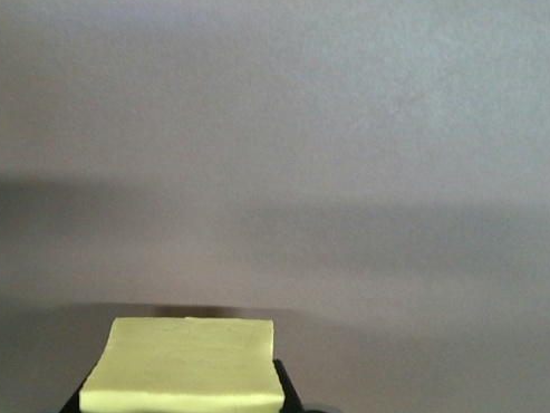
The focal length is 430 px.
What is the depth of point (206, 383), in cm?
12.8
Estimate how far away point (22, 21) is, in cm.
18.3
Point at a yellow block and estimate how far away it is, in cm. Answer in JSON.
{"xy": [182, 399], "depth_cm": 12.1}
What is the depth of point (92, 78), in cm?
18.7
